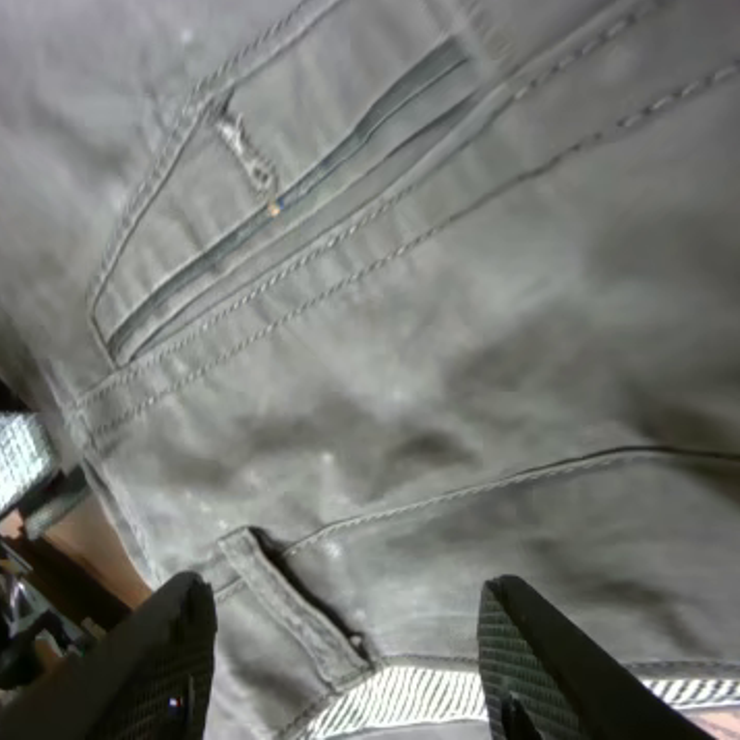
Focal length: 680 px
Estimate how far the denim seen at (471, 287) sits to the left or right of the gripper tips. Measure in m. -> 0.023 meters to the right.
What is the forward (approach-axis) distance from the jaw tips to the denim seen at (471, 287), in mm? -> Around 47 millimeters.
